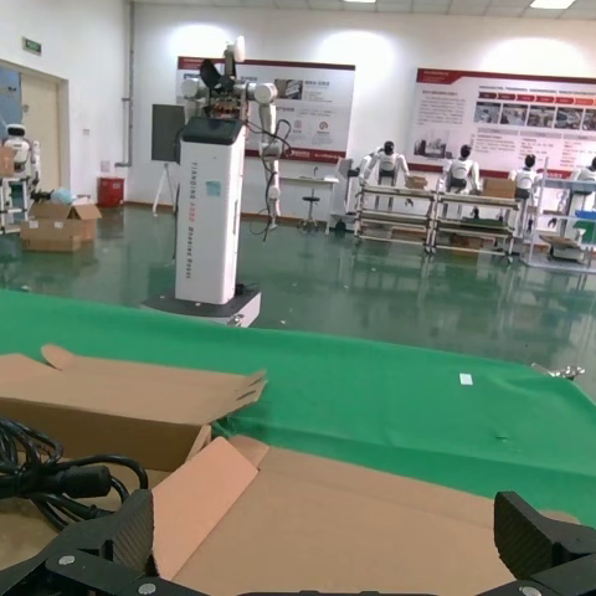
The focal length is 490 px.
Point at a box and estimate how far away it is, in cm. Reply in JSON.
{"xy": [56, 229], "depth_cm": 481.8}
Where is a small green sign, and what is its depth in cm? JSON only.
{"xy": [31, 46], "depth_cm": 560.8}
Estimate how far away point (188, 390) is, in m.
0.593
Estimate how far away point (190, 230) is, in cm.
253.7
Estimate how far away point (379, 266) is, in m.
5.022
